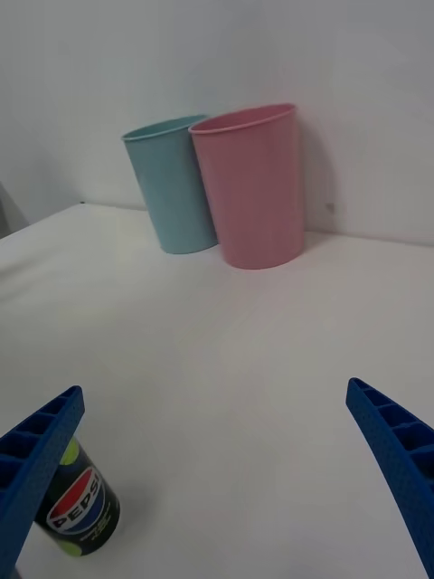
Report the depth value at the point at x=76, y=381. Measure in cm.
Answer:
44.7cm from the camera.
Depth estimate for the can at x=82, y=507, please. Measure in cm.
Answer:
Close to 25.1cm.
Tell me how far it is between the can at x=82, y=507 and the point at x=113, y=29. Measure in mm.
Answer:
I get 829mm.
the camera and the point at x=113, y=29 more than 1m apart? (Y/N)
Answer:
N
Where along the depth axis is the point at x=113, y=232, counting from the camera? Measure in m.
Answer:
Around 0.873m.
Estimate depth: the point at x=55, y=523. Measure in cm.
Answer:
24.2cm, roughly.
